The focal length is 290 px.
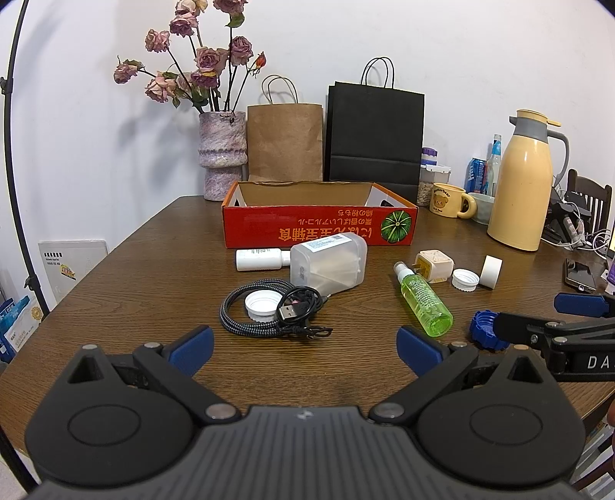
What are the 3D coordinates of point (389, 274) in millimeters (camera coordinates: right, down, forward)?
(119, 25, 397)

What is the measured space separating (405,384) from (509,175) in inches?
21.01

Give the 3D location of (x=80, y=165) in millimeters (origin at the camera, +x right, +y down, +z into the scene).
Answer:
(-793, -321, 742)

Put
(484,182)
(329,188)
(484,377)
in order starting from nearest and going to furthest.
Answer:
(484,377) → (329,188) → (484,182)

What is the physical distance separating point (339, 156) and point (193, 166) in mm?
437

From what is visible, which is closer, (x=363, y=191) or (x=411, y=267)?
(x=411, y=267)

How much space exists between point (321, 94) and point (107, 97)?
2.286 ft

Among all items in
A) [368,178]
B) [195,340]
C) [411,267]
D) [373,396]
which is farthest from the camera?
[368,178]

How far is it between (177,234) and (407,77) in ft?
2.556

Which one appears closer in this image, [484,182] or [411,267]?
[411,267]

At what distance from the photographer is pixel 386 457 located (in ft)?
0.143

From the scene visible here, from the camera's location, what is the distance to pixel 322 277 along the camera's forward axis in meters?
0.318

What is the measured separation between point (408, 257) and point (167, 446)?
0.450 m

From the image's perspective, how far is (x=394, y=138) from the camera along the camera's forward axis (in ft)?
2.266

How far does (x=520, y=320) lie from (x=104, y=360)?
20.7cm

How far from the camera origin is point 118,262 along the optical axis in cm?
39.2

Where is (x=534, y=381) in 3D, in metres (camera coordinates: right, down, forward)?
(0.073, 0.040, 0.064)

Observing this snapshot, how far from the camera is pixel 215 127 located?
0.639 metres

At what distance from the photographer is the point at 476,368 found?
8.0 cm

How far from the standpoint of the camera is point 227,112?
62.9cm

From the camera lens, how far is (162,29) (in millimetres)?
585

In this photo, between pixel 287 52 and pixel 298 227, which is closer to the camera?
pixel 298 227

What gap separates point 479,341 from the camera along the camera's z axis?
25.1cm
